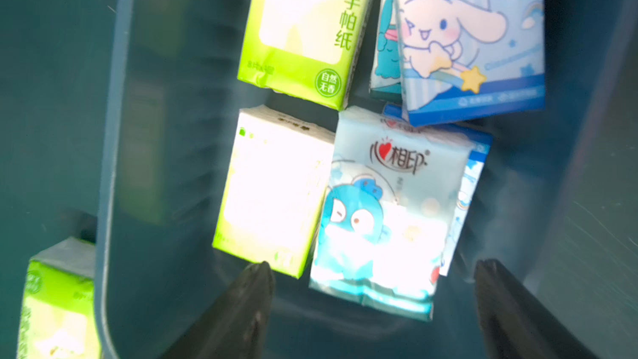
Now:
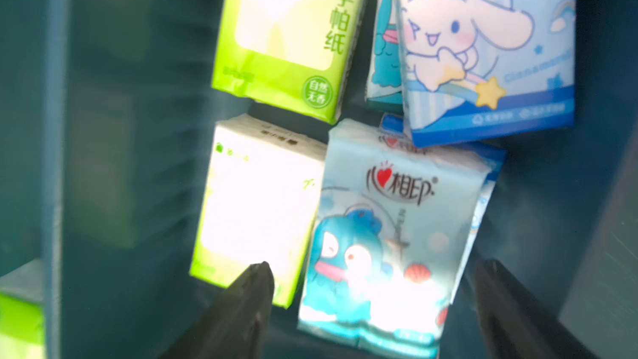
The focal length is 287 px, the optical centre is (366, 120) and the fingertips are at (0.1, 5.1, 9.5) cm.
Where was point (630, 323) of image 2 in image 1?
[613, 302]
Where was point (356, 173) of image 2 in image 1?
[361, 147]
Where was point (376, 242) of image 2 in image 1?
[378, 207]
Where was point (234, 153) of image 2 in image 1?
[255, 136]
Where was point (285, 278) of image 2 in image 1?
[297, 248]
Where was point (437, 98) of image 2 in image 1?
[429, 83]
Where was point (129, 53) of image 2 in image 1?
[169, 49]
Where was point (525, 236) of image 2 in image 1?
[509, 209]
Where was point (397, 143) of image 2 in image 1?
[396, 124]
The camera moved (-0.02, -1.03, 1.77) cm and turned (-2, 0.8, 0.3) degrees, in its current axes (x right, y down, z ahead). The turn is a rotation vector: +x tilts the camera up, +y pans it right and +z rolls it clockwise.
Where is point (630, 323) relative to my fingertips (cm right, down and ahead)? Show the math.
In image 1: (613, 302)
Lens distortion: small
With the camera's turn undone = (613, 302) rotated by (2, -0.8, -0.3) degrees = (602, 285)
Disparity in y = 285 - 323 = -38 px
Pixels from centre = 285 - 120 = 165 px
Depth = (focal length × move down - pixels from centre × move ahead) / disparity = (287 × (-1.03) - 165 × 1.77) / (-38) = (-295.61 - 292.05) / (-38) = -587.66 / (-38) = 15.5 cm
Right of the camera ≈ 14.2 cm
Down from the camera ≈ 10.3 cm
Offset = (right, down, depth) - fingertips = (14.2, 10.3, 15.5) - (0.1, 5.1, 9.5) = (14.1, 5.2, 6.0) cm
Would closing now pinch that exact spot? no
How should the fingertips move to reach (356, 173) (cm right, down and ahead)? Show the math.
In image 1: (361, 147)
Lens distortion: small
With the camera's turn undone = (361, 147) rotated by (2, -0.8, -0.3) degrees = (357, 137)
Disparity in y = 137 - 173 = -36 px
Pixels from centre = 137 - 120 = 17 px
Depth = (focal length × move down - pixels from centre × move ahead) / disparity = (287 × (-1.03) - 17 × 1.77) / (-36) = (-295.61 - 30.09) / (-36) = -325.7 / (-36) = 9.0 cm
Right of the camera = (x - centre x) × depth / focal length = (356 - 366) × 9.0 / 287 = -0.3 cm
Down from the camera = (y - centre y) × depth / focal length = (173 - 120) × 9.0 / 287 = 1.7 cm
Offset = (right, down, depth) - fingertips = (-0.3, 1.7, 9.0) - (0.1, 5.1, 9.5) = (-0.4, -3.4, -0.5) cm
Would closing now pinch that exact spot? no
